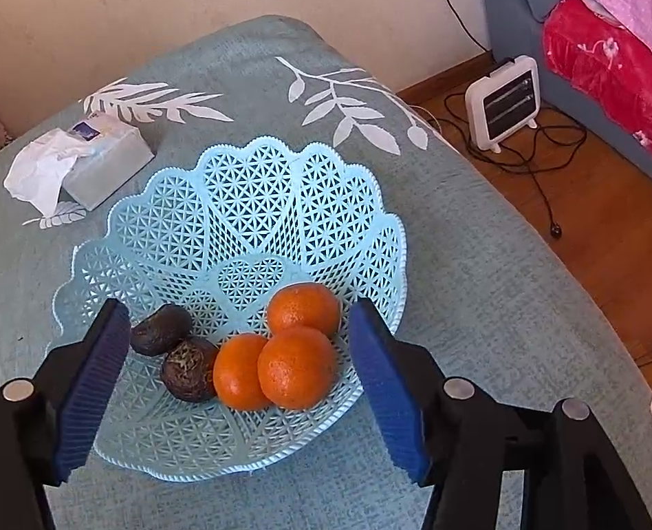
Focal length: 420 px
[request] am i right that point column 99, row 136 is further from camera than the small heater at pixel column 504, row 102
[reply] Nope
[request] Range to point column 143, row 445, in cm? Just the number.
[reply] 18.9
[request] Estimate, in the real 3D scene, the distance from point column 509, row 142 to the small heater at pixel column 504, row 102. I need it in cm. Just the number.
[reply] 14.0
